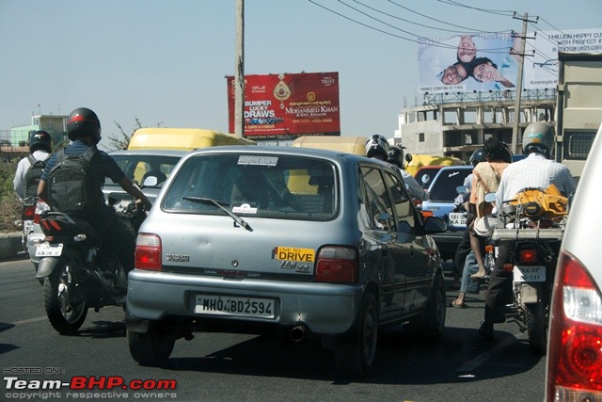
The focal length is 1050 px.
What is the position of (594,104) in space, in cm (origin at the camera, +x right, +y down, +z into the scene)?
(553, -183, 1977)

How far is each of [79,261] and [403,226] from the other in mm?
2614

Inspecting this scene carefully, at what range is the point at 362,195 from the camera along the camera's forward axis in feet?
23.4

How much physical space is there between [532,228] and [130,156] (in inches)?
242

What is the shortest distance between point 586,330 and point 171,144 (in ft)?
49.1

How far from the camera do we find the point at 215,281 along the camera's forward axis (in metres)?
6.60

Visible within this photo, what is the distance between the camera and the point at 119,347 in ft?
26.1

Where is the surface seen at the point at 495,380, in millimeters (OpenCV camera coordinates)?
(1306, 1208, 7043)

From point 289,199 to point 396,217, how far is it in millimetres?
1442

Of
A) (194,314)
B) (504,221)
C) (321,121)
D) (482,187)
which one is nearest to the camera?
(194,314)

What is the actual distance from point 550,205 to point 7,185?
19.0m

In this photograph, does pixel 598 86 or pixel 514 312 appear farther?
pixel 598 86

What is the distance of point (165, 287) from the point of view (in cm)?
667

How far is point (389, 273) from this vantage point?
7.40m

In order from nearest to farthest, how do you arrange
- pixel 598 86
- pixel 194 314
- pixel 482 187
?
pixel 194 314 < pixel 482 187 < pixel 598 86

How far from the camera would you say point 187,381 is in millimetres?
6633

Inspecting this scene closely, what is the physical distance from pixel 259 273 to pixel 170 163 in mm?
6023

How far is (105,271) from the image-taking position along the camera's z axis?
28.5ft

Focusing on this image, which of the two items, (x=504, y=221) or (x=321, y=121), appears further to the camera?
(x=321, y=121)

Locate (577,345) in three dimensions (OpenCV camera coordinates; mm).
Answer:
(723, 377, 2742)

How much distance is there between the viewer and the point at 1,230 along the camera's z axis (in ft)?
68.4

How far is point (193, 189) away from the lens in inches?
278

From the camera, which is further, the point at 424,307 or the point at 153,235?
the point at 424,307
